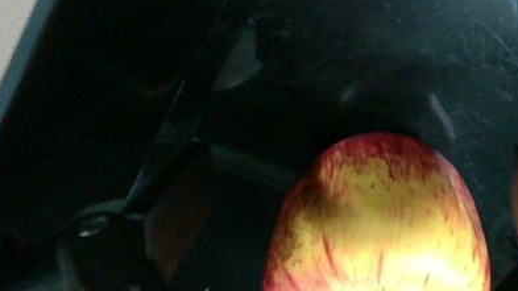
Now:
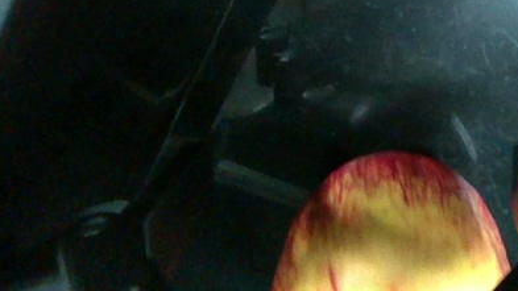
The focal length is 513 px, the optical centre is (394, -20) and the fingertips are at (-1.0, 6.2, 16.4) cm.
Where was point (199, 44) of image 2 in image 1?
[197, 32]
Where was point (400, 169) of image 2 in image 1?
[385, 148]
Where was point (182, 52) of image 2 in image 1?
[181, 43]
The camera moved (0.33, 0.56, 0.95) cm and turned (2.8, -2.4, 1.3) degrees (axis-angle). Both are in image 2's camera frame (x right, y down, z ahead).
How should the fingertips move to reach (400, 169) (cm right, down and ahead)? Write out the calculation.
In image 1: (385, 148)
Lens distortion: small
With the camera's turn undone = (385, 148) rotated by (-2.8, 2.4, -1.3) degrees = (411, 176)
Parallax in x = 411 − 400 = 11 px
Pixels from centre = 411 − 394 = 17 px
Depth = (focal length × move right − pixels from centre × move ahead) ÷ parallax = (513 × 0.33 − 17 × 0.95) ÷ 11 = (169.29 − 16.15) ÷ 11 = 153.14 ÷ 11 = 13.9 cm
Right of the camera = (x − centre x) × depth ÷ focal length = (400 − 394) × 13.9 ÷ 513 = 0.2 cm
Down from the camera = (y − centre y) × depth ÷ focal length = (169 − (-20)) × 13.9 ÷ 513 = 5.1 cm
Offset = (right, down, depth) − fingertips = (0.2, 5.1, 13.9) − (-1.0, 6.2, 16.4) = (1.2, -1.1, -2.5) cm
Between the fingers? maybe
